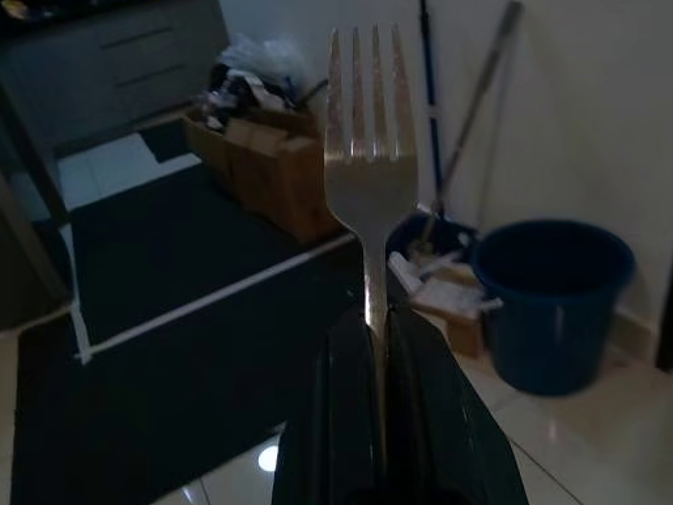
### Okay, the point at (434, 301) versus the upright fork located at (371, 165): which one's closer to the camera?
The upright fork located at (371, 165).

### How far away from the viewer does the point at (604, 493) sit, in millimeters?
891 millimeters.

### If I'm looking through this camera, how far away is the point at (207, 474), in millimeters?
1059 millimeters.

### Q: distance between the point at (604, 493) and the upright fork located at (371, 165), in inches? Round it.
38 inches.

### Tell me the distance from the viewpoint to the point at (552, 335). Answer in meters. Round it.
0.95 meters.

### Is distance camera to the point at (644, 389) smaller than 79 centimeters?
No.

